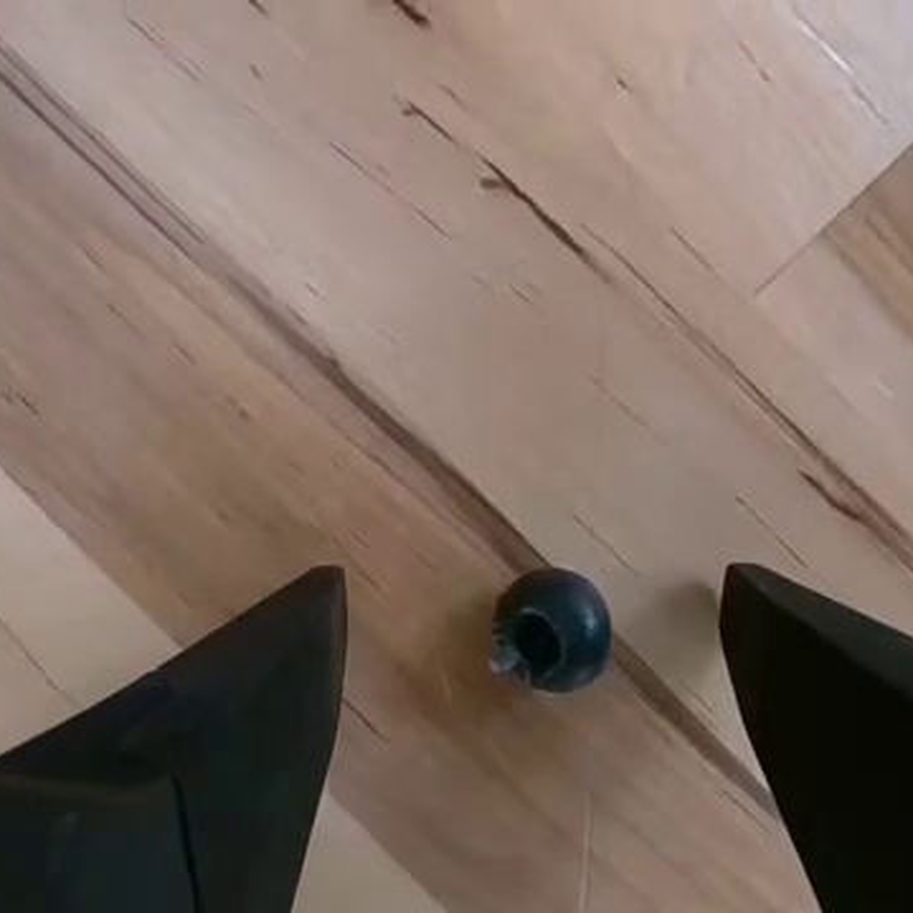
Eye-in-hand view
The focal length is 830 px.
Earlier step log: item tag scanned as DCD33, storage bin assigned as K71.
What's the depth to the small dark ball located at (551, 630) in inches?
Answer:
That's 3.9 in.
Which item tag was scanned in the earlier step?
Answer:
DCD33
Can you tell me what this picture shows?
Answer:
It shows a small, dark, rounded object with a hole in it on a wooden surface, between two black gripper fingers.
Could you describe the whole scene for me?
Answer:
The view looks down on a light wooden surface with dark grain streaks running diagonally across it. Two black gripper fingers reach in from the lower left and lower right. Between them sits a small, dark, shiny round object with an opening in its side.
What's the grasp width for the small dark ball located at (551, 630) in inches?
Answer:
I'd say 0.6 in.
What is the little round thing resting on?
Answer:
A wooden surface
